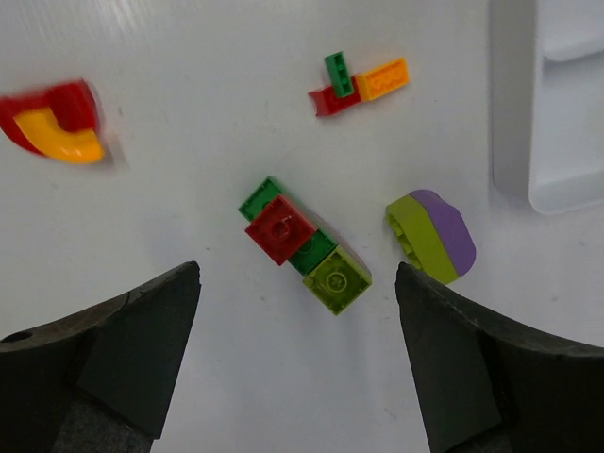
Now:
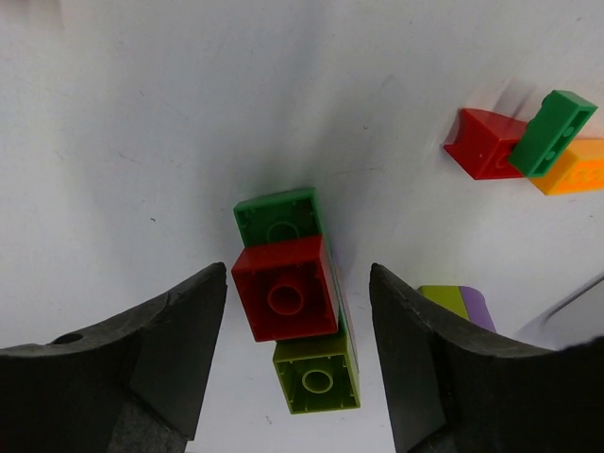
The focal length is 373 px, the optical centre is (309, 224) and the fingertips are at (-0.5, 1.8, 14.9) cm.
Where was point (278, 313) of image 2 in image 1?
[280, 241]
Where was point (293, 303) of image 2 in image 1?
[283, 229]
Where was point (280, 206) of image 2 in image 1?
[259, 192]
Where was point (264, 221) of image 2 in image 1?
[256, 206]
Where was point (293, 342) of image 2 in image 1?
[298, 255]
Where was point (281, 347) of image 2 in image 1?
[300, 266]
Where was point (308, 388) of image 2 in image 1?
[332, 289]
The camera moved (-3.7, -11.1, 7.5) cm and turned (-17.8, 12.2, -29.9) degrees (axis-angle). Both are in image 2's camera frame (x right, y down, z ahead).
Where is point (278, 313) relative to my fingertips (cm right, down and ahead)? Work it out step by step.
In image 1: (280, 241)
Lens distortion: small
Corrected for the turn = (280, 241) rotated by (17.8, -12.2, 29.9) degrees = (224, 86)
Shift in y = 86 - 313 = -227 px
Pixels from centre = 86 - 224 = -138 px
Depth = (focal length · move down - pixels from centre · move ahead) / shift = (373 · (-11.1) - (-138) · 7.5) / (-227) = (-4140.3 - (-1035)) / (-227) = -3105.3 / (-227) = 13.7 cm
Right of the camera = (x - centre x) · depth / focal length = (278 - 309) · 13.7 / 373 = -1.1 cm
Down from the camera = (y - centre y) · depth / focal length = (313 - 224) · 13.7 / 373 = 3.3 cm
Offset = (right, down, depth) - fingertips = (-1.1, 3.3, 13.7) - (-0.5, 1.8, 14.9) = (-0.6, 1.5, -1.2) cm
Would the fingertips close on that exact spot? yes
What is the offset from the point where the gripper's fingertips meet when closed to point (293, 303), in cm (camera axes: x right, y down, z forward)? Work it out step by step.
In image 1: (283, 229)
Lens distortion: small
Corrected for the turn = (283, 229) rotated by (17.8, -12.2, 29.9) degrees = (233, 76)
Shift in y = 76 - 303 = -227 px
Pixels from centre = 76 - 224 = -148 px
Depth = (focal length · move down - pixels from centre · move ahead) / shift = (373 · (-11.1) - (-148) · 7.5) / (-227) = (-4140.3 - (-1110)) / (-227) = -3030.3 / (-227) = 13.3 cm
Right of the camera = (x - centre x) · depth / focal length = (293 - 309) · 13.3 / 373 = -0.6 cm
Down from the camera = (y - centre y) · depth / focal length = (303 - 224) · 13.3 / 373 = 2.8 cm
Offset = (right, down, depth) - fingertips = (-0.6, 2.8, 13.3) - (-0.5, 1.8, 14.9) = (-0.1, 1.0, -1.6) cm
Would the fingertips close on that exact spot? yes
